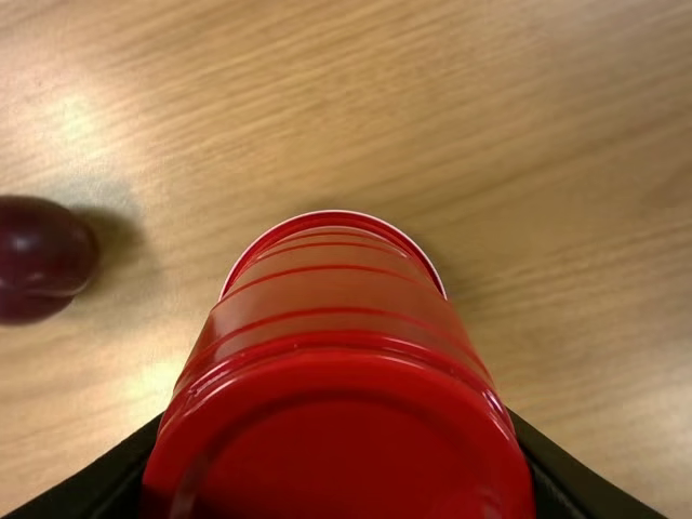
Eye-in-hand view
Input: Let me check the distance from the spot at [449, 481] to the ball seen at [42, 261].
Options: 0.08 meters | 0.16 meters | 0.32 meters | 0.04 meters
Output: 0.16 meters
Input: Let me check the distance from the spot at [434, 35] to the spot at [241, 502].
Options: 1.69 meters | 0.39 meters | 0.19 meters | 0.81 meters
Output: 0.19 meters
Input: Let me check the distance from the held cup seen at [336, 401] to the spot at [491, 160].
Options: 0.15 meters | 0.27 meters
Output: 0.15 meters
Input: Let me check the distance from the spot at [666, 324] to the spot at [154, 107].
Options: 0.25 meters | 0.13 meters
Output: 0.25 meters
